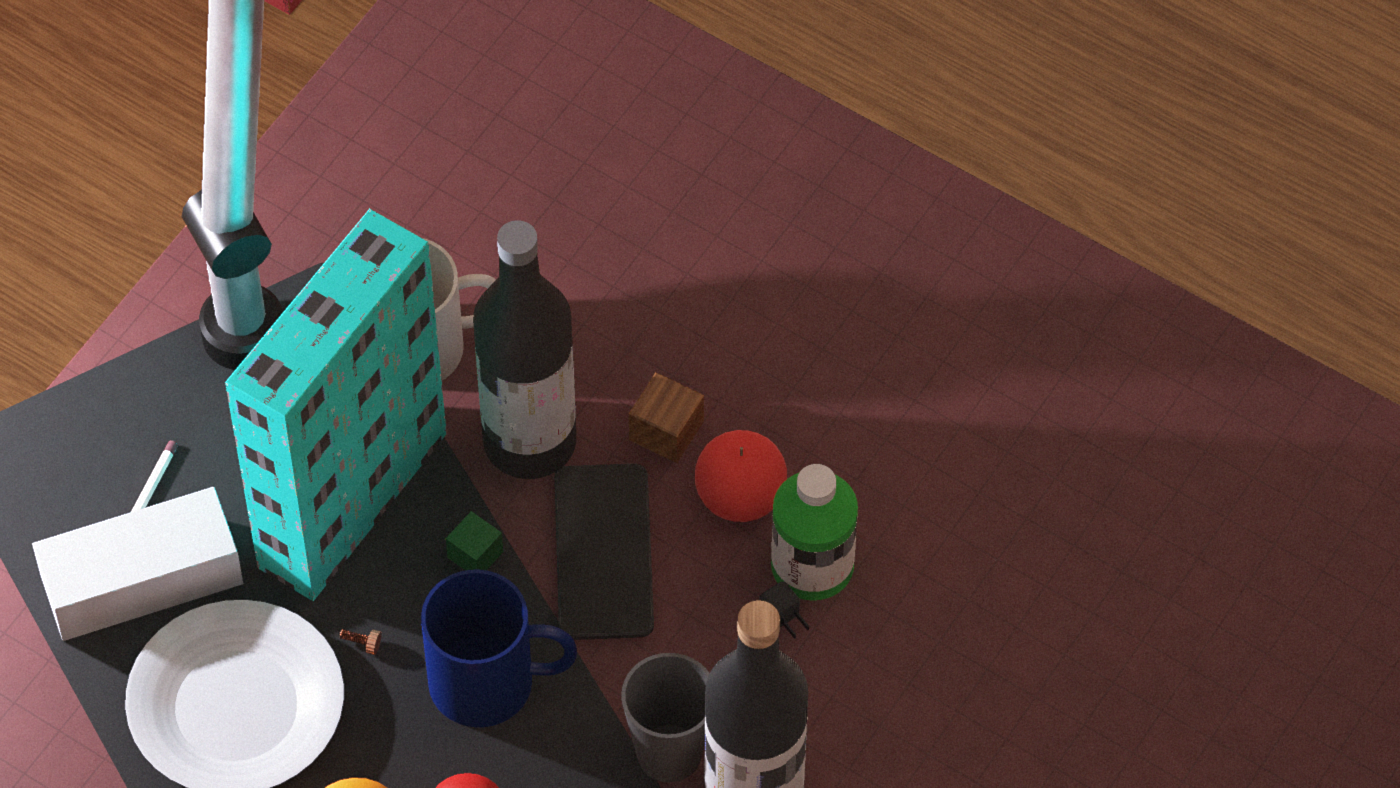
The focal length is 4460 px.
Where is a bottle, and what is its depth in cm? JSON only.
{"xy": [524, 363], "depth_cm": 343.9}
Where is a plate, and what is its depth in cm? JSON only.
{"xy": [234, 696], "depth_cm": 348.9}
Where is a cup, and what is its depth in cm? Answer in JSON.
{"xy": [666, 714], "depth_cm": 346.4}
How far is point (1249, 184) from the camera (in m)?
4.750
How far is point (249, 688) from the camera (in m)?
3.492
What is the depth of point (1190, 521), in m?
3.575
